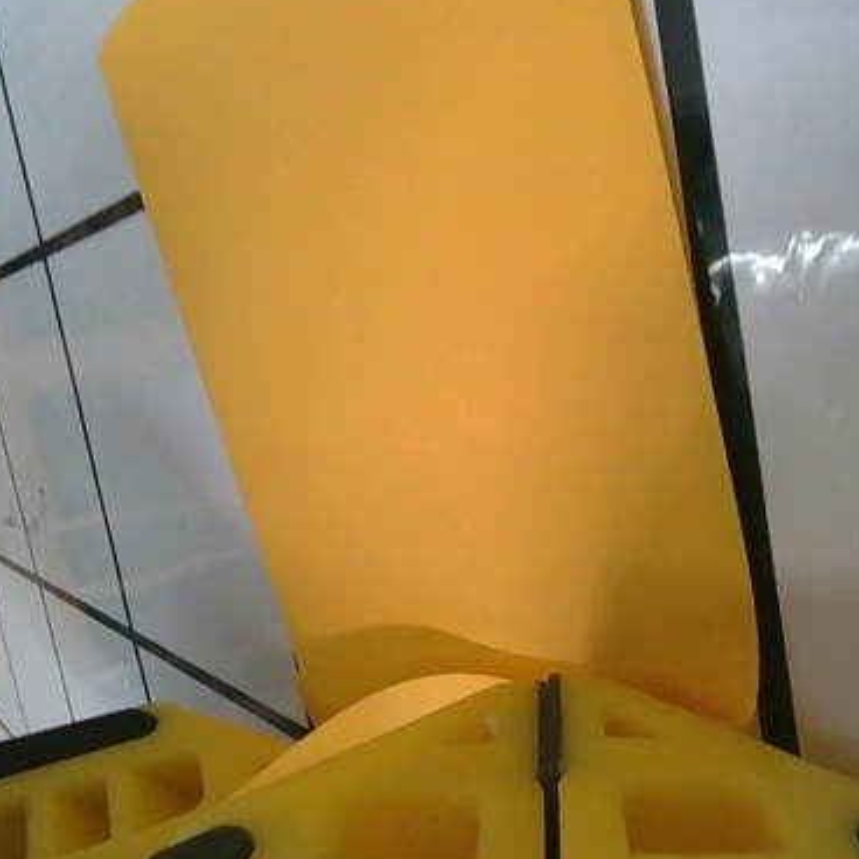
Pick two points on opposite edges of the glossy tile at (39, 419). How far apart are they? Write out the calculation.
Actual span ≈ 9.5 cm
Opposite edges: (6, 280), (83, 598)
Apparent span = √((83 − 6)² + (598 − 280)²) = 327 px
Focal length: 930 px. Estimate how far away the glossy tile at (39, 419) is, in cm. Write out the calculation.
Depth = focal length × actual span / apparent span = 930 × 9.5 / 327 = 27.0 cm
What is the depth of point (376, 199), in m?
0.11
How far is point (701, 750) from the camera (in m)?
0.07
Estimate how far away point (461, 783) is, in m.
0.07
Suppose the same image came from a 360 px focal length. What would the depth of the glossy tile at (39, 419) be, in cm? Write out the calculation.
Depth = focal length × actual span / apparent span = 360 × 9.5 / 327 = 10.5 cm
